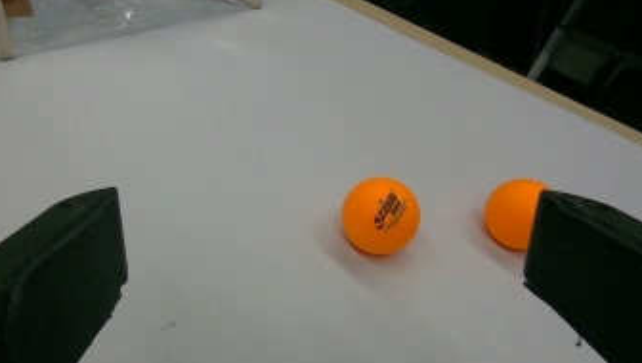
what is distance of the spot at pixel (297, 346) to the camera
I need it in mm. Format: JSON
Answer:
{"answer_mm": 179}
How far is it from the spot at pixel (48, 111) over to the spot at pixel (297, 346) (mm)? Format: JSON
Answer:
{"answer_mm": 212}
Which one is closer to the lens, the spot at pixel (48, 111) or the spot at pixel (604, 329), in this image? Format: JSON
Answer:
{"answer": "spot at pixel (604, 329)"}
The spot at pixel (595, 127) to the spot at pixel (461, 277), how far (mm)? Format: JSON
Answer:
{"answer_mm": 246}
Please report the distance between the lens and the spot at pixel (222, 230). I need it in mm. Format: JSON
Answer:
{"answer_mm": 214}
